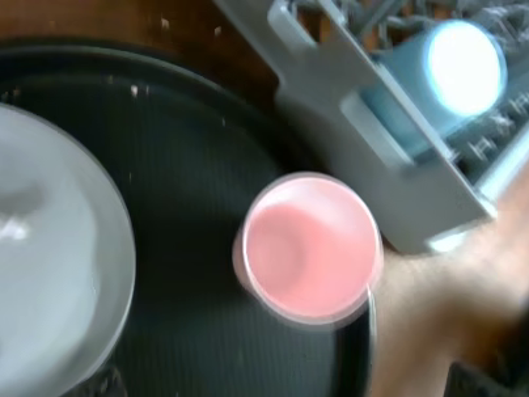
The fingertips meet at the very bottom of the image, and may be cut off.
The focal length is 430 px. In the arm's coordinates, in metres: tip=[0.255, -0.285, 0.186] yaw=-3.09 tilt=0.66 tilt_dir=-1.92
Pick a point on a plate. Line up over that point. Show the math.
Plate: at (33, 315)
Spot straight below the gripper: (199, 329)
Gap right in the image ≈ -0.100 m
Gap up in the image ≈ 0.009 m
Image right, in the arm's axes = (cos(yaw), sin(yaw)) = (cos(-3.09), sin(-3.09)) = (-0.999, -0.052)
Image up, in the arm's axes = (-sin(yaw), cos(yaw)) = (0.052, -0.999)
Move = gap right × image right + gap up × image up = -0.100 × (-0.999, -0.052) + 0.009 × (0.052, -0.999) = (0.100, -0.004) m
Target = tip + move = (0.255, -0.285) + (0.100, -0.004) = (0.355, -0.289) m
Distance to move = √(0.100² + (-0.004)²) = 0.100 m
Lined up already (within 0.02 m)? 0.100 ≥ 0.02, so no
